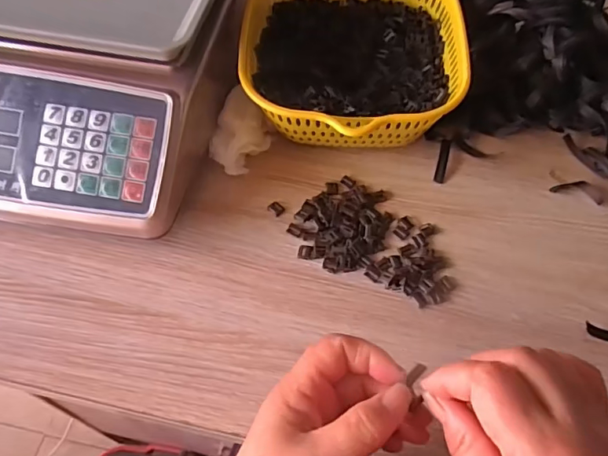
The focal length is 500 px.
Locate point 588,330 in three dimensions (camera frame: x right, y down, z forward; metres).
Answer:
(0.221, 0.080, 0.384)

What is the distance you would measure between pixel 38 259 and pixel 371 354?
29.4 cm

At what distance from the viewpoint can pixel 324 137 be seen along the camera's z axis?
17.55 inches

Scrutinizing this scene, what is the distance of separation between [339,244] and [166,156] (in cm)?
15.5

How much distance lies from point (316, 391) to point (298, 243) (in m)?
0.166

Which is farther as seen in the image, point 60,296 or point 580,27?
point 580,27

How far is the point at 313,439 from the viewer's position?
25.3 cm

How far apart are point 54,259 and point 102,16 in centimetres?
20.1

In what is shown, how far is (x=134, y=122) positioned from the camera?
0.400 metres

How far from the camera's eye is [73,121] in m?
0.406

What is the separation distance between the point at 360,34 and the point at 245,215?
0.211m

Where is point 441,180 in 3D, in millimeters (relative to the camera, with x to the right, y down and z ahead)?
(126, -43, 457)

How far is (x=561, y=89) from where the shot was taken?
0.457 meters

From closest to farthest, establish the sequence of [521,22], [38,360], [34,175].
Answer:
[38,360]
[34,175]
[521,22]

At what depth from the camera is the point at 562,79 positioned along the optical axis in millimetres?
447

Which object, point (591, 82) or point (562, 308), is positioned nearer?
point (562, 308)

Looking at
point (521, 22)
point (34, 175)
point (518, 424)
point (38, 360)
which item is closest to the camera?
point (518, 424)

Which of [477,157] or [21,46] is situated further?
[477,157]

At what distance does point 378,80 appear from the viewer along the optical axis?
0.461 metres

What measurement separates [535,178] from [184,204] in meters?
0.318

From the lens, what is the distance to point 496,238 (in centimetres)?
42.6

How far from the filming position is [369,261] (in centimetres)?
41.2

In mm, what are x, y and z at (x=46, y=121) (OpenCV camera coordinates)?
(-205, -85, 410)
